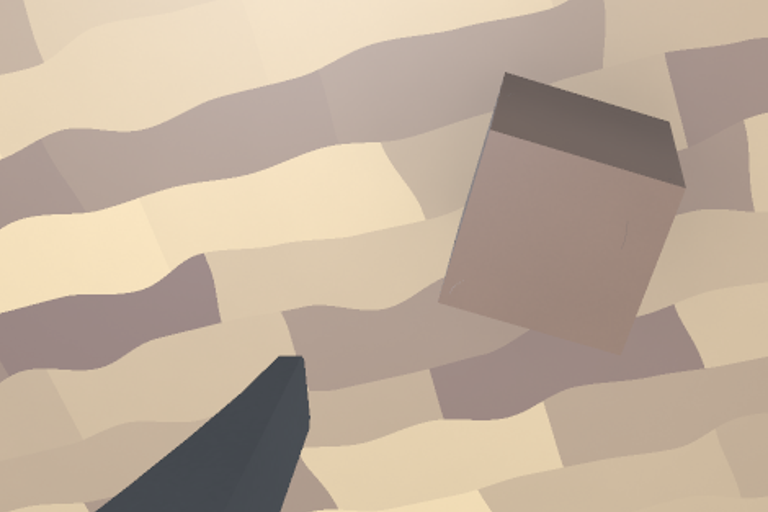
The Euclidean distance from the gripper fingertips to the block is 7.1 centimeters.
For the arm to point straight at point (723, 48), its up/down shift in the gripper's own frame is 2.3 centimeters up.
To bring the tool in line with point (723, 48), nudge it right.
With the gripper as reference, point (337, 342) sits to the left.
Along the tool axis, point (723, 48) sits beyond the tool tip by 11.2 centimeters.
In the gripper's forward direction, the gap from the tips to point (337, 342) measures 11.6 centimeters.
